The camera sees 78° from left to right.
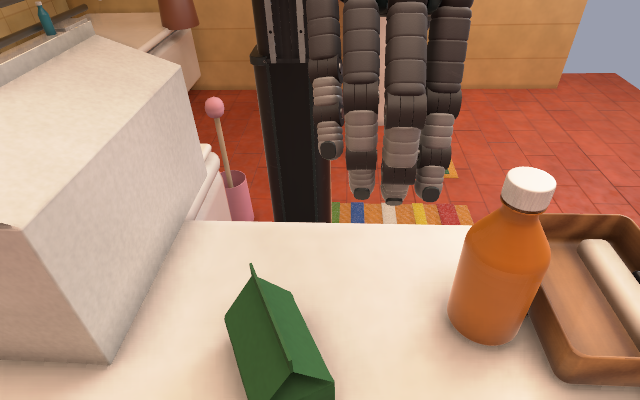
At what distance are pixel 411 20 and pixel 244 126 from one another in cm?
242.8

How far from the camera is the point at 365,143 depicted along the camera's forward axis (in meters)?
0.18

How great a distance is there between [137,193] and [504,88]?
3.02 m

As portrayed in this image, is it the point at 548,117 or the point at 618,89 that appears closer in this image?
the point at 548,117

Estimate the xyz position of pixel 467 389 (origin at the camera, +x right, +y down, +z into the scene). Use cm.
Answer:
(11.2, 14.4, 30.0)

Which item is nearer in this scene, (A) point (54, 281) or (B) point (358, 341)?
(A) point (54, 281)

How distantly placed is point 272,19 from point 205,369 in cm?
57.4

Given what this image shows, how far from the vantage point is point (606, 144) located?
220.2 centimetres

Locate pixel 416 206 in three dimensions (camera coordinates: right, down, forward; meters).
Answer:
(0.439, 0.030, 1.798)

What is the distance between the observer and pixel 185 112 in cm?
46.4

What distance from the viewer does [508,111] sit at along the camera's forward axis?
2.56 m

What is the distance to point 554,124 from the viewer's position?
94.64 inches

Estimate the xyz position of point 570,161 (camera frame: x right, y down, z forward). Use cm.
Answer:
(131.8, -20.2, 207.8)

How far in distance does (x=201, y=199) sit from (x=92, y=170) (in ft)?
2.94

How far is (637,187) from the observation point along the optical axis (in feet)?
6.18

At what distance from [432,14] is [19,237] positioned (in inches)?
10.20

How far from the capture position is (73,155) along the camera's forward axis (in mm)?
290

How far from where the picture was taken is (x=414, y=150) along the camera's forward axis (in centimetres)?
17.4

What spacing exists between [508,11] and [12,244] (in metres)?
2.97

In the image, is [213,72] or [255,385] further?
[213,72]

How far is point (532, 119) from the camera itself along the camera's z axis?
2464 mm

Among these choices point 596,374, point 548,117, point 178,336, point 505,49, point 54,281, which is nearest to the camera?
point 54,281

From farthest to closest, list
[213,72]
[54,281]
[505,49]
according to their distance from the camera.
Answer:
[213,72] → [505,49] → [54,281]
